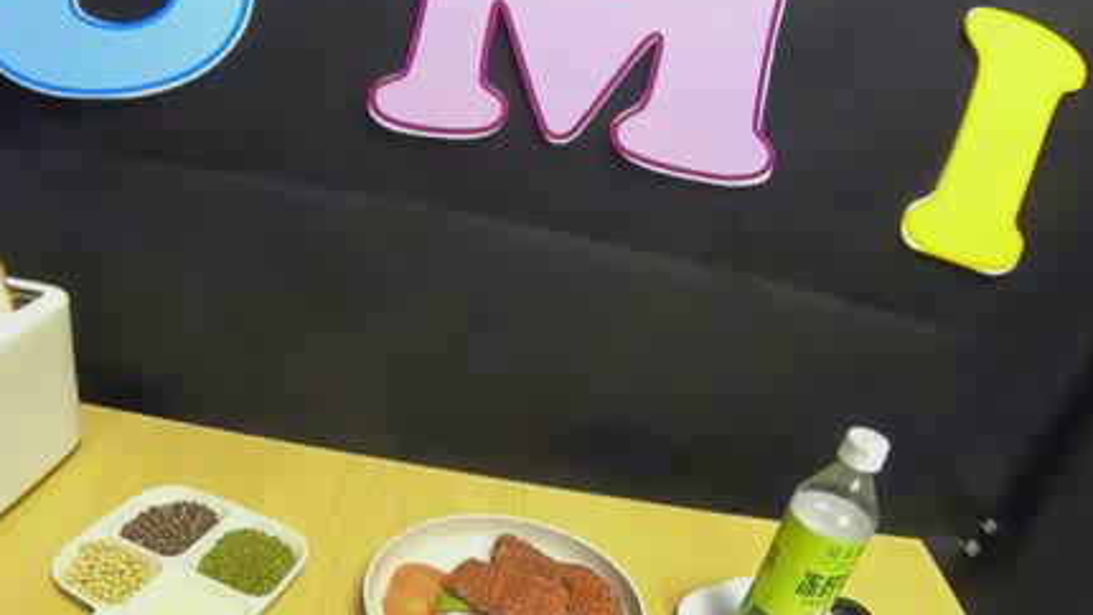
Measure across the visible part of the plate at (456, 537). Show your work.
True span ≈ 19.9 cm
Opposite edges: (364, 613), (644, 613)
Apparent span = 644 - 364 = 280 px
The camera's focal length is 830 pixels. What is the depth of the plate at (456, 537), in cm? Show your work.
Distance from the camera = focal length * true span / apparent span = 830 * 19.9 / 280 = 59.0 cm
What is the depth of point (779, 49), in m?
0.554
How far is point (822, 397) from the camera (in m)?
0.731
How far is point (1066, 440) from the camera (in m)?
0.761
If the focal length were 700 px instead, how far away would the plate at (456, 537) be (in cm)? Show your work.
Distance from the camera = focal length * true span / apparent span = 700 * 19.9 / 280 = 49.7 cm
